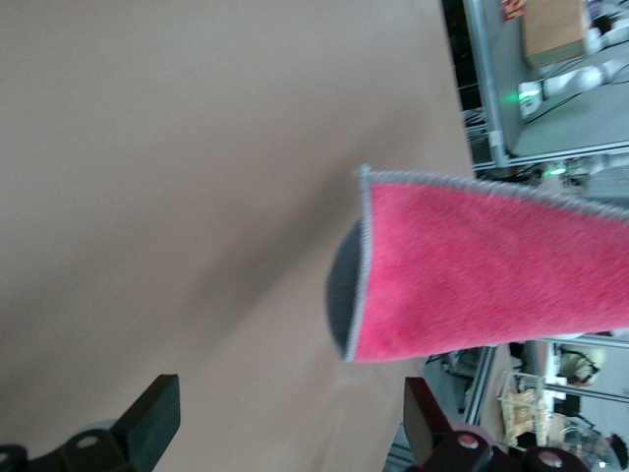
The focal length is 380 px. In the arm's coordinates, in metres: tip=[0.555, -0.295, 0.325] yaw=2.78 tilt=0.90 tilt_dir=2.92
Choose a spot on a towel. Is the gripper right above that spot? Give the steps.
Towel: at (450, 263)
Going straight down, the gripper lands at: (43, 312)
Offset right in the image: about 0.142 m
Offset up in the image: about 0.047 m
Image right, in the arm's axes = (cos(yaw), sin(yaw)) = (cos(2.78), sin(2.78)) = (-0.935, 0.354)
Image up, in the arm's axes = (-sin(yaw), cos(yaw)) = (-0.354, -0.935)
Move = offset right * image right + offset up * image up = 0.142 * (-0.935, 0.354) + 0.047 * (-0.354, -0.935) = (-0.149, 0.006) m
Goal = tip + move = (0.555, -0.295) + (-0.149, 0.006) = (0.406, -0.289) m
Distance to move = sqrt((-0.149)^2 + 0.006^2) = 0.149 m
Lined up (within 0.02 m)? 0.149 >= 0.02, so no
